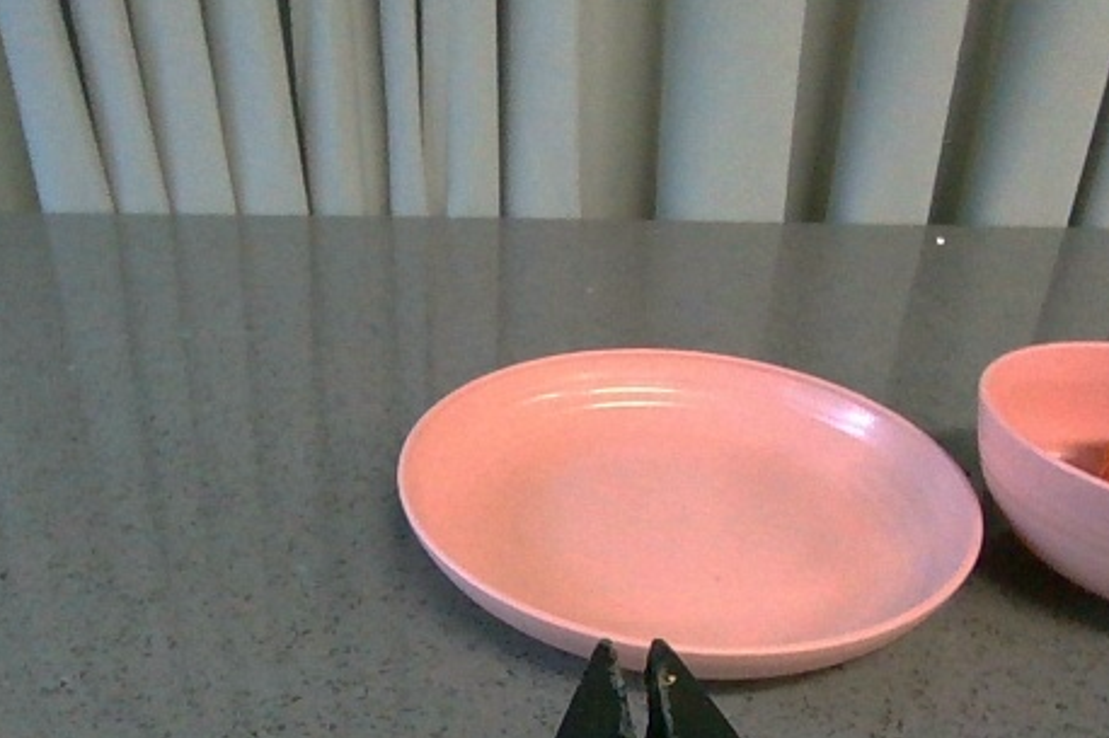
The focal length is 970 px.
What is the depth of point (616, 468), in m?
0.378
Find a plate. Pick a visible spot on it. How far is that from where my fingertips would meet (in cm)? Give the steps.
Where the fingertips would meet: pixel (609, 654), depth ≈ 10.2 cm
Plate: pixel (693, 494), depth ≈ 36.2 cm
Forward = object depth - fingertip depth = 36.2 - 10.2 = 26.0 cm
Right of the fingertips ≈ 5.4 cm
Down from the fingertips ≈ -0.5 cm
Total distance = √(forward² + right² + down²) = √(26.0² + 5.4² + (-0.5)²) = 26.6 cm
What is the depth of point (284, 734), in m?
0.259
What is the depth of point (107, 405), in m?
0.433
